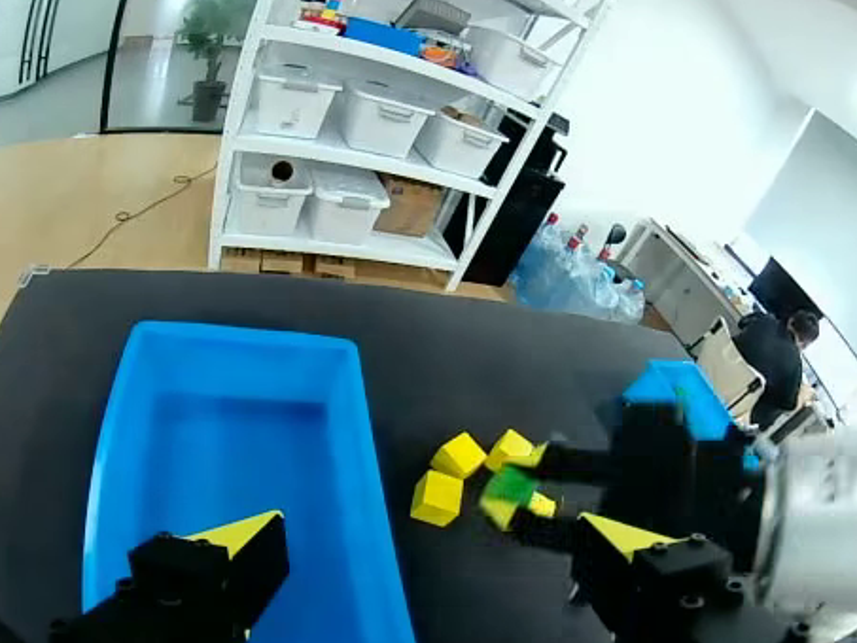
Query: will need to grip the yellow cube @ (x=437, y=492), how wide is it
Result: Roughly 1.4 inches
